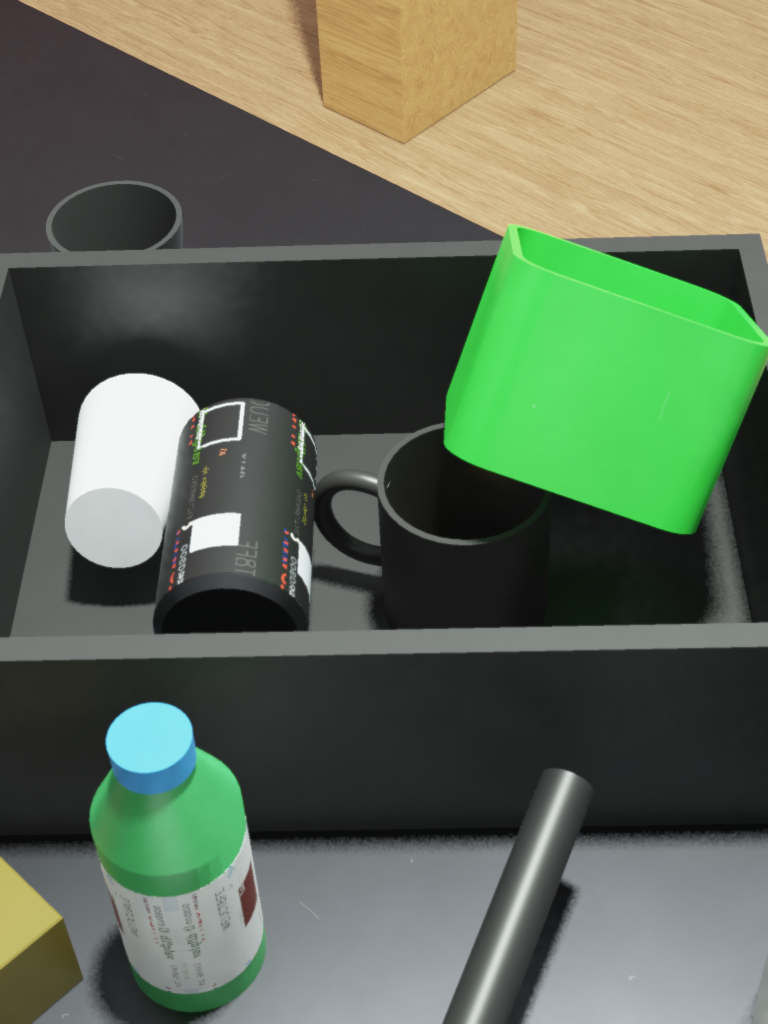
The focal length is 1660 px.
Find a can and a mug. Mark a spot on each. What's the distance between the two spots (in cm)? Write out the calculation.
Can: pixel (239, 523), depth ≈ 70.4 cm
Mug: pixel (449, 510), depth ≈ 81.2 cm
Difference across the image ≈ 9.4 cm
Depth difference = 81.2 − 70.4 = 10.8 cm
Total distance = √(difference across the image² + depth difference²) = √(9.4² + 10.8²) = 14.3 cm
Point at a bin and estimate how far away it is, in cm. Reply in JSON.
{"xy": [603, 381], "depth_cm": 67.5}
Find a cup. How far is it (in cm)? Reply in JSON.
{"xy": [125, 468], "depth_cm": 77.9}
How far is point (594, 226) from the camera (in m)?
2.29
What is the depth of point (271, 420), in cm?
75.8
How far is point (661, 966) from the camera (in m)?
0.67
